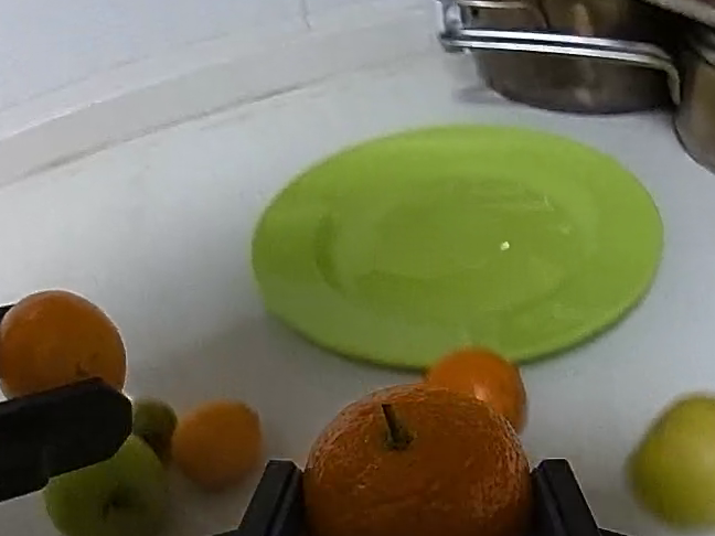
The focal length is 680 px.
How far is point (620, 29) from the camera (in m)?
0.443
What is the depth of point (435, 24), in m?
0.610
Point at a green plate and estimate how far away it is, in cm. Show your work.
Location: (420, 245)
Edges: (252, 260), (662, 231)
Size in the image = sqrt((662 - 252)^2 + (260 - 231)^2) = 411 px
Actual size ≈ 21.8 cm
Distance = focal length * actual size / size in the image = 680 * 21.8 / 411 = 36.1 cm
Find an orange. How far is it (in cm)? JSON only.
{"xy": [415, 483], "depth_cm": 10.1}
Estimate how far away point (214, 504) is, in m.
0.258
